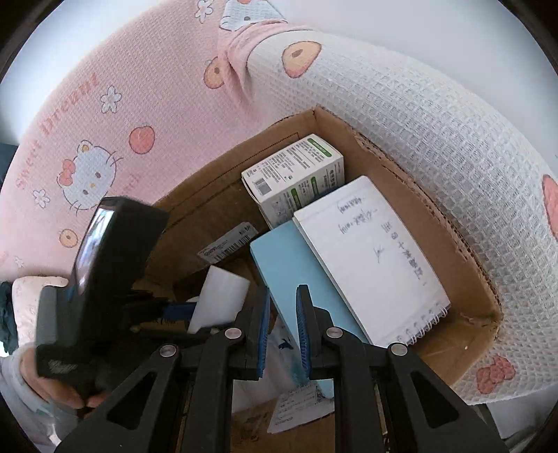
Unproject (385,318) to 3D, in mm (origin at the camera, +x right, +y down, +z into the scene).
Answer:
(87, 68, 149)

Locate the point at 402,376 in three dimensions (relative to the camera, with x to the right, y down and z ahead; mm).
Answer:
(41, 47, 50)

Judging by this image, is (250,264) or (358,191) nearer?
(358,191)

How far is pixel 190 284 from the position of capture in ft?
1.167

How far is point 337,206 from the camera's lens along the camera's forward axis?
188 millimetres

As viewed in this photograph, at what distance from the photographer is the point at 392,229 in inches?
6.87

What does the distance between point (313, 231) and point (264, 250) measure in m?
0.053

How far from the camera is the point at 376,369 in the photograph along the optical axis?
6.2cm

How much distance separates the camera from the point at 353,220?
18.2 centimetres

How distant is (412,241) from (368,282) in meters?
0.059

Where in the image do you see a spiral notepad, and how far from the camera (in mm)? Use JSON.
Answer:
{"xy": [370, 258], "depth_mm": 168}

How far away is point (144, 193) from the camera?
1.415ft

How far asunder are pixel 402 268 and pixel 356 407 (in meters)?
0.148

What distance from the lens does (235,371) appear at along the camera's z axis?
68mm

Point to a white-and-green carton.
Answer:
[296,174]

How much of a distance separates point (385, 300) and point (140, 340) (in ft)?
0.588

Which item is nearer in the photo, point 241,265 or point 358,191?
point 358,191

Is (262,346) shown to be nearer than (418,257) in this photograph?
Yes

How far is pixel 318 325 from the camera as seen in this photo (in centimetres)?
8.6
